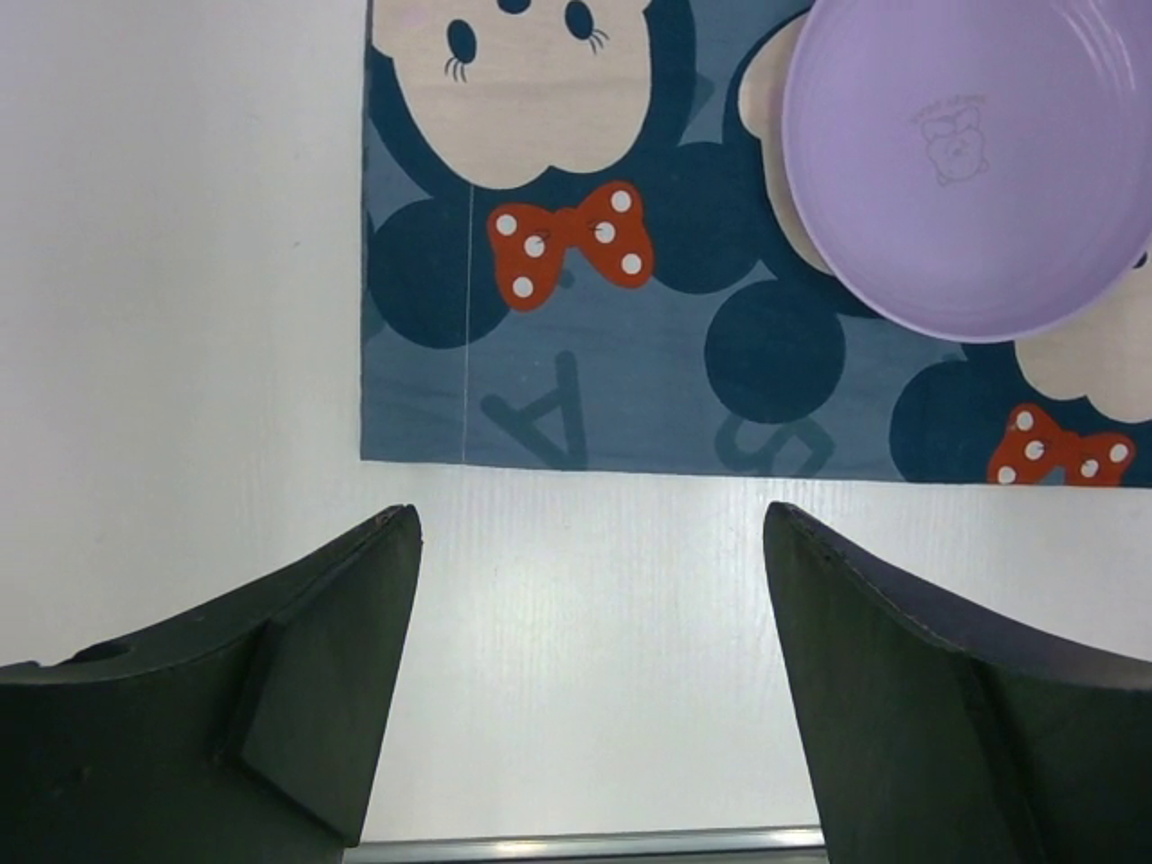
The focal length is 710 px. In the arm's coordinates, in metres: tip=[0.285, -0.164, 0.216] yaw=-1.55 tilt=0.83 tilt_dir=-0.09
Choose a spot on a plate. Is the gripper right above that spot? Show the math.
Plate: at (969, 135)
Where the gripper would land: (548, 454)
Error right in the image ≈ 0.209 m
Error up in the image ≈ 0.157 m
Image right, in the arm's axes = (cos(yaw), sin(yaw)) = (cos(-1.55), sin(-1.55)) = (0.021, -1.000)
Image up, in the arm's axes = (-sin(yaw), cos(yaw)) = (1.000, 0.021)
Move = error right × image right + error up × image up = 0.209 × (0.021, -1.000) + 0.157 × (1.000, 0.021) = (0.161, -0.206) m
New position = tip + move = (0.285, -0.164) + (0.161, -0.206) = (0.446, -0.370) m
Length of the move = √(0.161² + (-0.206)²) = 0.261 m
Lined up (within 0.02 m)? 0.261 ≥ 0.02, so no
